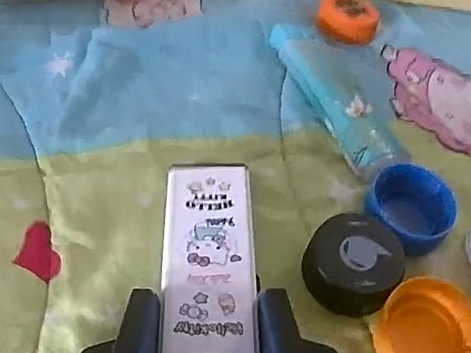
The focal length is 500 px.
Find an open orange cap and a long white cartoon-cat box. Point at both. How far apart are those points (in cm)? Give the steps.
Open orange cap: at (426, 329), depth ≈ 12.8 cm
Long white cartoon-cat box: at (208, 257), depth ≈ 12.6 cm
Gap in the image plane ≈ 6.7 cm
Depth gap = 12.8 - 12.6 = 0.2 cm
Straight-line distance = sqrt(gap in the image plane^2 + depth gap^2) = sqrt(6.7^2 + 0.2^2) = 6.7 cm
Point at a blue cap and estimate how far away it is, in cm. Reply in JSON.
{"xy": [411, 209], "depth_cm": 15.9}
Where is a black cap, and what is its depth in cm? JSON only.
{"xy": [350, 261], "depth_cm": 13.4}
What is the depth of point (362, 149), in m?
0.166
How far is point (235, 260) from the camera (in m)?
0.125
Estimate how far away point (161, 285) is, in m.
0.122
